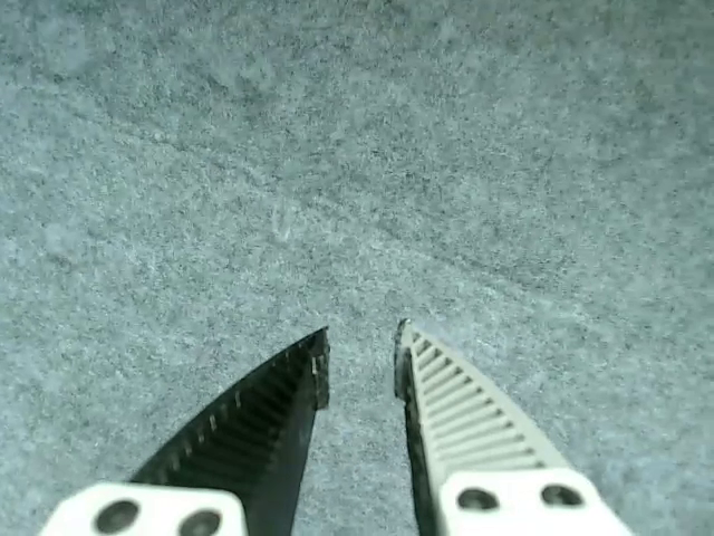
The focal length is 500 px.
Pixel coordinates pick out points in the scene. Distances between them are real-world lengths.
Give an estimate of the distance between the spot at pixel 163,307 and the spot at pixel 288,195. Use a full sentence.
Going straight from the spot at pixel 163,307 to the spot at pixel 288,195 covers 0.074 m.
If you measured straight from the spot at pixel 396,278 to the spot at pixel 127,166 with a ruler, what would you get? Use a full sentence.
The vector from the spot at pixel 396,278 to the spot at pixel 127,166 has a length of 0.121 m.
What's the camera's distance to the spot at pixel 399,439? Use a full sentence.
In this image, the depth of the spot at pixel 399,439 is roughly 0.218 m.
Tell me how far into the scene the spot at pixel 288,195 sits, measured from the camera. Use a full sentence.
The spot at pixel 288,195 is at a depth of 0.207 m.
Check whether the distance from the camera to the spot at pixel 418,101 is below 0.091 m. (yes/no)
No.
